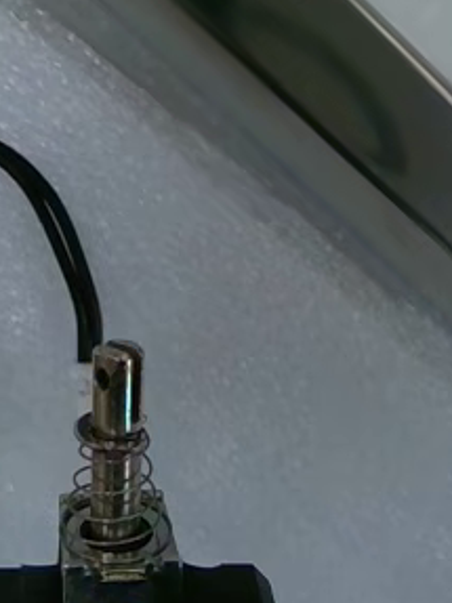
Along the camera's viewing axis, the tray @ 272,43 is 78 mm out.
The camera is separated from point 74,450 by 122 mm.
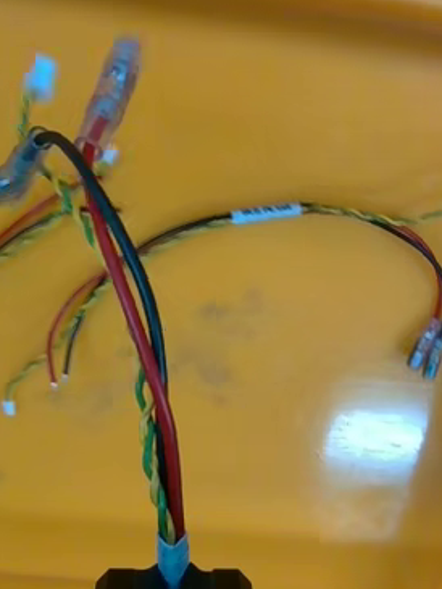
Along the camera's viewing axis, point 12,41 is 192 mm out.
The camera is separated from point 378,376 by 263 mm.
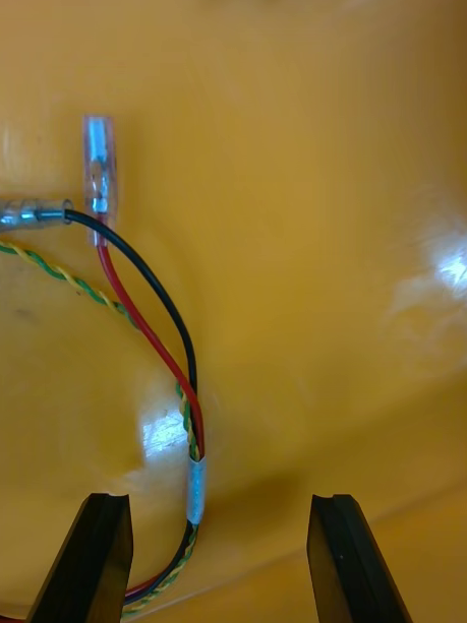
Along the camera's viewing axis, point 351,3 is 67 mm out.
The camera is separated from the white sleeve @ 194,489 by 109 mm.
